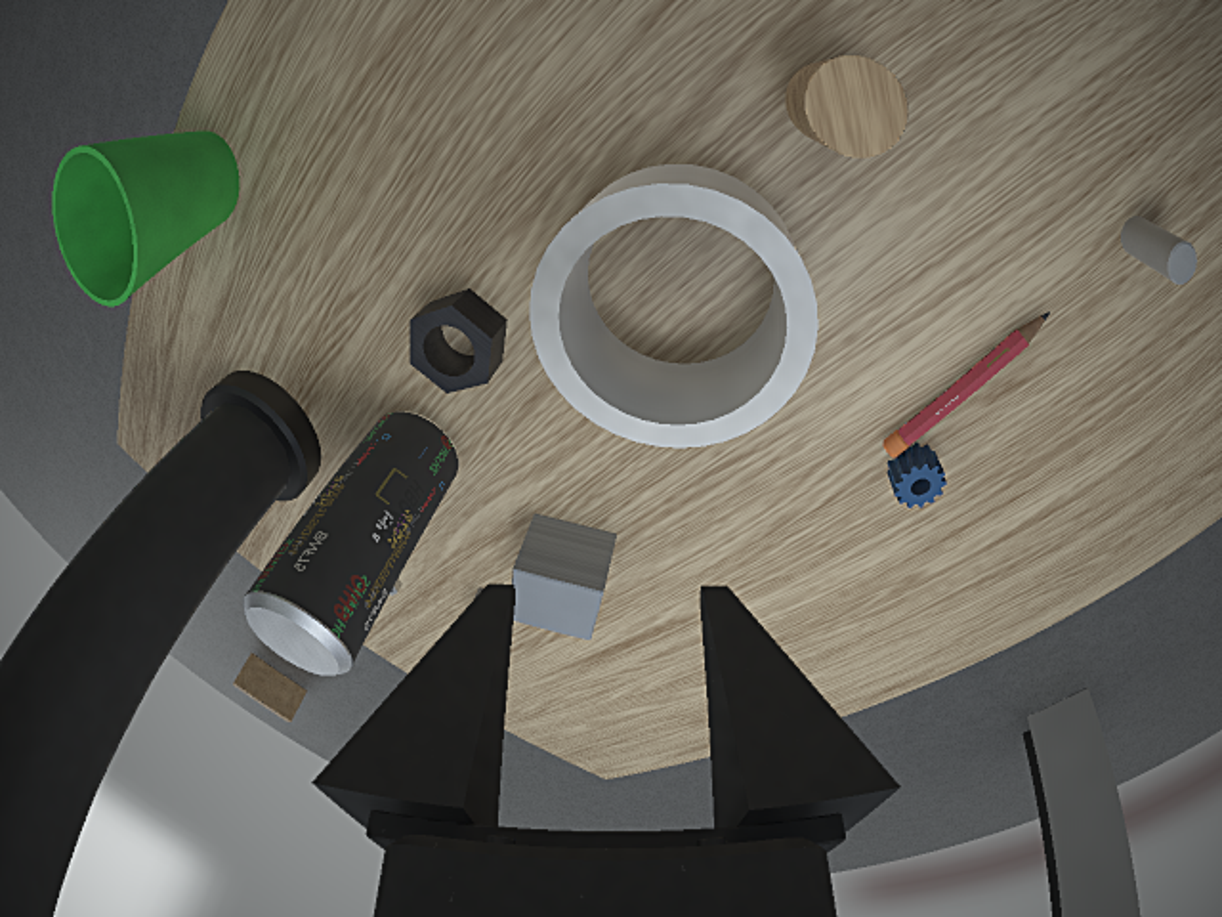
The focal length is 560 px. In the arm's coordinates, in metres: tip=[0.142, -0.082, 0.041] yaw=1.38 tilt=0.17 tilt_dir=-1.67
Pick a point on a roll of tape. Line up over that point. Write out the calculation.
Roll of tape: at (663, 386)
Spot straight below the gripper: (659, 355)
Gap right in the picture ≈ 0.004 m
Gap up in the picture ≈ -0.003 m
Picture right, in the arm's axes = (cos(yaw), sin(yaw)) = (cos(1.38), sin(1.38)) = (0.190, 0.982)
Picture up, in the arm's axes = (-sin(yaw), cos(yaw)) = (-0.982, 0.190)
Move = gap right * picture right + gap up * picture up = 0.004 * (0.190, 0.982) + (-0.003) * (-0.982, 0.190) = (0.004, 0.003) m
Target = tip + move = (0.142, -0.082) + (0.004, 0.003) = (0.146, -0.079) m
Length of the move = sqrt(0.004^2 + 0.003^2) = 0.005 m
Lined up already (within 0.02 m)? 0.005 < 0.02, so yes
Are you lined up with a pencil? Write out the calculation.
Pencil: at (963, 386)
Spot straight below the gripper: (659, 355)
Gap right in the picture ≈ 0.136 m
Gap up in the picture ≈ 0.008 m, ignoring height (the point only appears below the landing spot because of the viewpoint)
Picture right, in the arm's axes = (cos(yaw), sin(yaw)) = (cos(1.38), sin(1.38)) = (0.190, 0.982)
Picture up, in the arm's axes = (-sin(yaw), cos(yaw)) = (-0.982, 0.190)
Move = gap right * picture right + gap up * picture up = 0.136 * (0.190, 0.982) + 0.008 * (-0.982, 0.190) = (0.018, 0.135) m
Target = tip + move = (0.142, -0.082) + (0.018, 0.135) = (0.160, 0.053) m
Length of the move = sqrt(0.018^2 + 0.135^2) = 0.136 m
Lined up (within 0.02 m)? 0.136 >= 0.02, so no
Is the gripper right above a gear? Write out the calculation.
Gear: at (913, 469)
Spot straight below the gripper: (659, 355)
Gap right in the picture ≈ 0.121 m
Gap up in the picture ≈ -0.033 m
Picture right, in the arm's axes = (cos(yaw), sin(yaw)) = (cos(1.38), sin(1.38)) = (0.190, 0.982)
Picture up, in the arm's axes = (-sin(yaw), cos(yaw)) = (-0.982, 0.190)
Move = gap right * picture right + gap up * picture up = 0.121 * (0.190, 0.982) + (-0.033) * (-0.982, 0.190) = (0.055, 0.113) m
Target = tip + move = (0.142, -0.082) + (0.055, 0.113) = (0.197, 0.031) m
Length of the move = sqrt(0.055^2 + 0.113^2) = 0.126 m
Lined up (within 0.02 m)? 0.126 >= 0.02, so no
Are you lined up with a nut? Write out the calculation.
Nut: at (443, 356)
Spot straight below the gripper: (659, 355)
Gap right in the picture ≈ -0.098 m
Gap up in the picture ≈ -0.004 m
Picture right, in the arm's axes = (cos(yaw), sin(yaw)) = (cos(1.38), sin(1.38)) = (0.190, 0.982)
Picture up, in the arm's axes = (-sin(yaw), cos(yaw)) = (-0.982, 0.190)
Move = gap right * picture right + gap up * picture up = -0.098 * (0.190, 0.982) + (-0.004) * (-0.982, 0.190) = (-0.015, -0.097) m
Target = tip + move = (0.142, -0.082) + (-0.015, -0.097) = (0.127, -0.179) m
Length of the move = sqrt((-0.015)^2 + (-0.097)^2) = 0.098 m
Lined up (within 0.02 m)? 0.098 >= 0.02, so no
